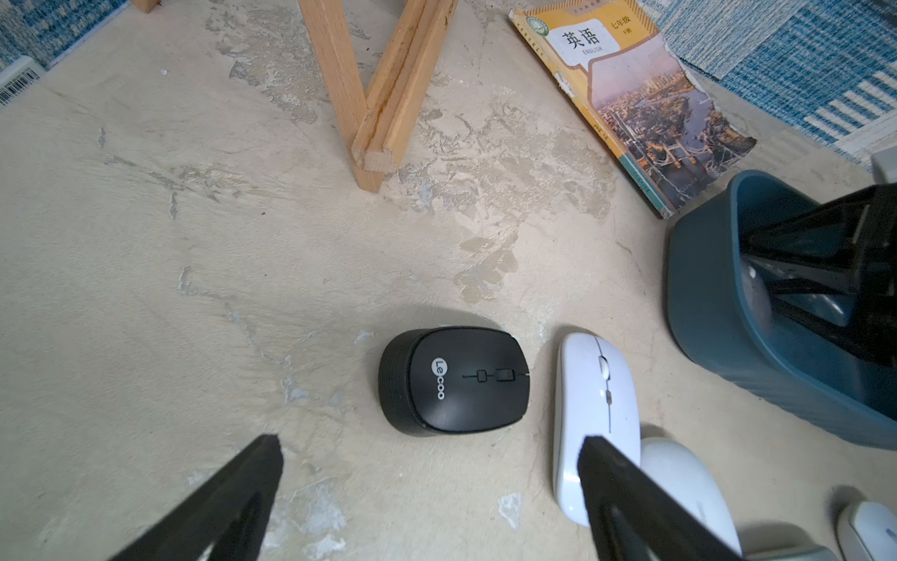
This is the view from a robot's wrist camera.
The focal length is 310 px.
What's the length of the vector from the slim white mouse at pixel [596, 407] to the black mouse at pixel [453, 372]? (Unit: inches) 3.9 in
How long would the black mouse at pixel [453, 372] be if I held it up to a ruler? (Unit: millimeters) 93 mm
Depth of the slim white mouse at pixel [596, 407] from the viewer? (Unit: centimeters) 19.8 cm
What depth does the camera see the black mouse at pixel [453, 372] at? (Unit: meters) 0.176 m
